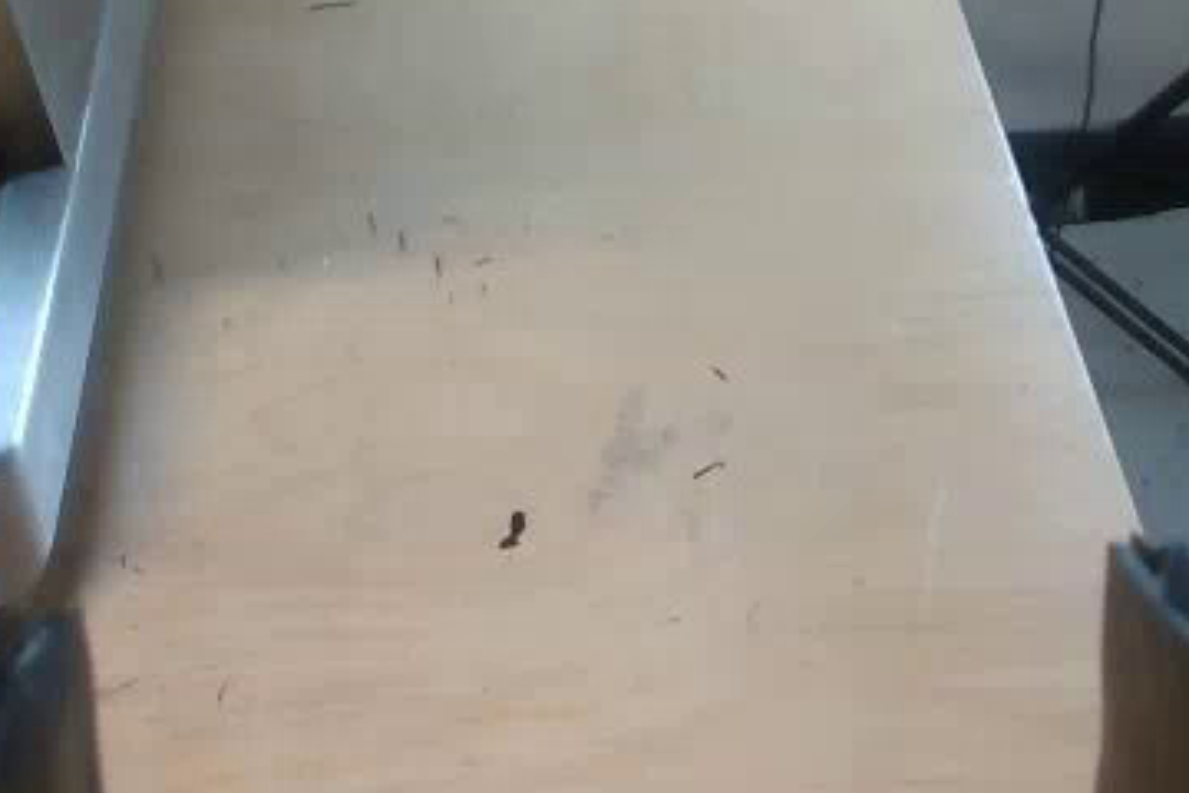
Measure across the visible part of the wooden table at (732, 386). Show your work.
Physical size ≈ 27.9 cm
Opposite edges: (114, 385), (1085, 388)
Size in the image = √((1085 - 114)² + (388 - 385)²) = 971 px
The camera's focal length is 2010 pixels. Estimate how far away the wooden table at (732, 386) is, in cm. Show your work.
Distance = focal length · physical size / size in the image = 2010 · 27.9 / 971 = 57.8 cm
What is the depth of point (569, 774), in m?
0.48
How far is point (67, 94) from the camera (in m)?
0.60
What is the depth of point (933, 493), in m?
0.54
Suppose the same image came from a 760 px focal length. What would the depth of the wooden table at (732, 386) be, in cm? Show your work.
Distance = focal length · physical size / size in the image = 760 · 27.9 / 971 = 21.8 cm
